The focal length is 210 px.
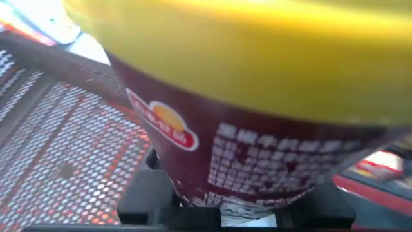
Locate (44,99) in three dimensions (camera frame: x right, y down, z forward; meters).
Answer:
(-0.292, -0.034, 0.378)

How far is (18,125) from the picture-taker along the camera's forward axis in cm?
37.3

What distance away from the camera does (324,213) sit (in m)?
0.070

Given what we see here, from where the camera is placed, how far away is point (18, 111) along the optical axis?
379 millimetres

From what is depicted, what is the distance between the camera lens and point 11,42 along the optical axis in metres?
0.355

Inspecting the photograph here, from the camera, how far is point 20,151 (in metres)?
0.356

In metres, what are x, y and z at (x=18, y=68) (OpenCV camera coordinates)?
(-0.352, -0.094, 0.395)

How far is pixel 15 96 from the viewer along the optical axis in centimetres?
38.8

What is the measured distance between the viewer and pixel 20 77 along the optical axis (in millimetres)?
398

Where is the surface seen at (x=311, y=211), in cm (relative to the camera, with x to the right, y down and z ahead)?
(3.5, 3.1, 7.0)

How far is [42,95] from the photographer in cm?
38.0

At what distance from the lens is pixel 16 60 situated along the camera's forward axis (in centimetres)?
38.6
